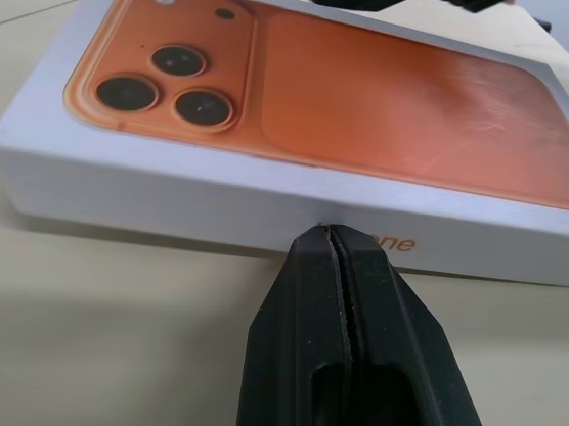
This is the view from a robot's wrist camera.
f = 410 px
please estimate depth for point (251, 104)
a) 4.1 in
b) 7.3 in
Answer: a) 4.1 in
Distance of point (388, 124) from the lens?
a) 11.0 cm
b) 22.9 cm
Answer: a) 11.0 cm
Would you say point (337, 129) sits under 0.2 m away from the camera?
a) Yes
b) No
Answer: a) Yes
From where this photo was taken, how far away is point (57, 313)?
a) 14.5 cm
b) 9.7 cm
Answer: b) 9.7 cm
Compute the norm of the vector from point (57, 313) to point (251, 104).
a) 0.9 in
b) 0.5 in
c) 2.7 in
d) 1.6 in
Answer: c) 2.7 in
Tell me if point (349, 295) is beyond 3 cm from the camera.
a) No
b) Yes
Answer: b) Yes
